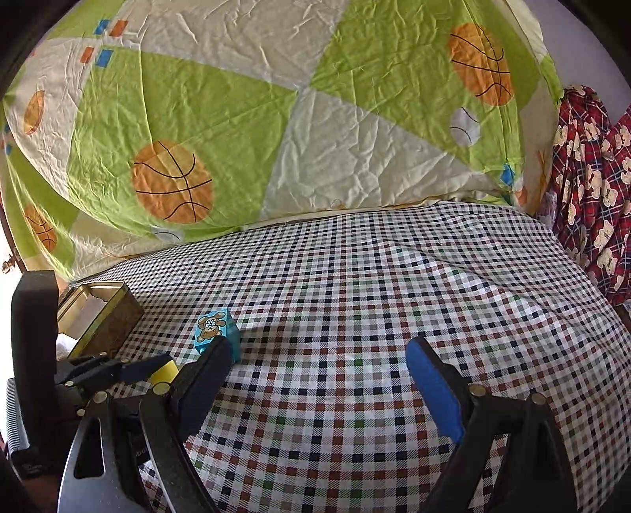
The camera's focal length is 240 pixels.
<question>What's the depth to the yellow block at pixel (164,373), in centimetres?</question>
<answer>About 16.5 centimetres.</answer>
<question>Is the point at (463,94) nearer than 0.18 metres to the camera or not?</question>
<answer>No.</answer>
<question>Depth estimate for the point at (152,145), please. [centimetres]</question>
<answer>About 28.0 centimetres.</answer>
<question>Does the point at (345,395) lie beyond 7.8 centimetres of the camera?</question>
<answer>Yes.</answer>
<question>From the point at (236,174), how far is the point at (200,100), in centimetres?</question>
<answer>About 13.4 centimetres.</answer>
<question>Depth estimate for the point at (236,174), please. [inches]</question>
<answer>About 12.9 inches.</answer>
